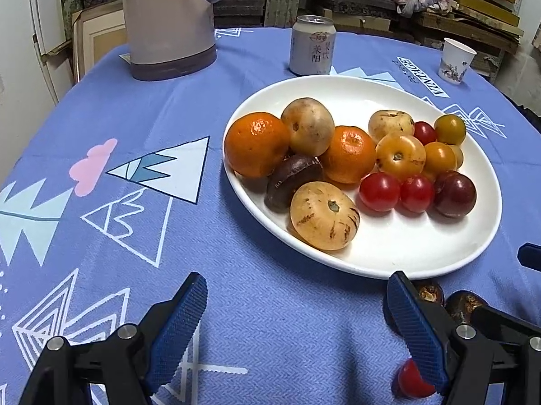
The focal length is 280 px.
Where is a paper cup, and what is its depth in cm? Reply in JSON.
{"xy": [458, 56], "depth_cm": 42.1}
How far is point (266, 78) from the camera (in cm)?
37.4
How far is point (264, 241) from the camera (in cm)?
19.7
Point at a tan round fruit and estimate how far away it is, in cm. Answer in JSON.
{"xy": [325, 217], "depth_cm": 16.5}
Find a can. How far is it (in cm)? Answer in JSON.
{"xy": [313, 32], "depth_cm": 33.2}
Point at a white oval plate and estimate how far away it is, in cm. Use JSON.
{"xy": [426, 246], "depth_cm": 19.7}
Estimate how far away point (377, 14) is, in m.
1.14
